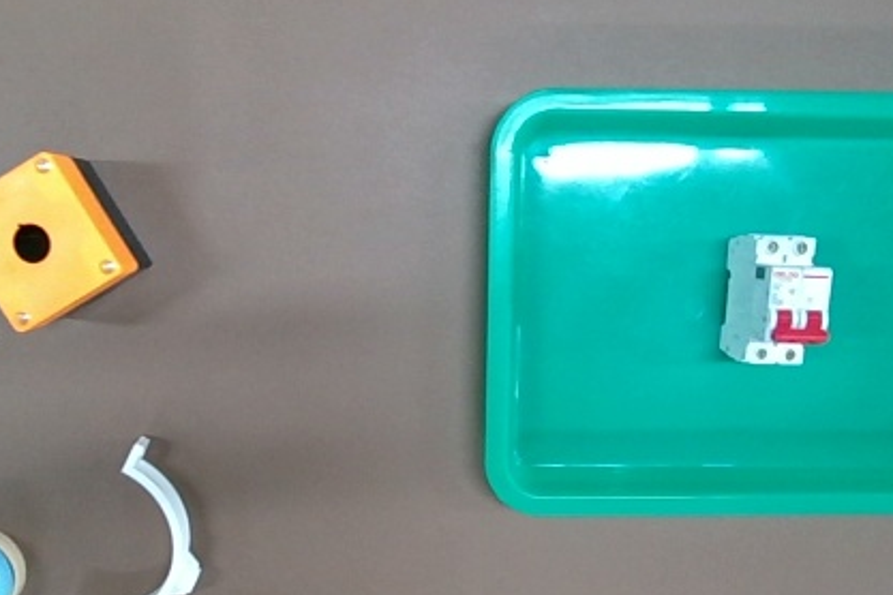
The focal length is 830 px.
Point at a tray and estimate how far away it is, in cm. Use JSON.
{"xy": [626, 343], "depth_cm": 54.3}
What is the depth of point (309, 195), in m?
0.52
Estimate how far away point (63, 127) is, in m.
0.51
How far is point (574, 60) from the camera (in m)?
0.51
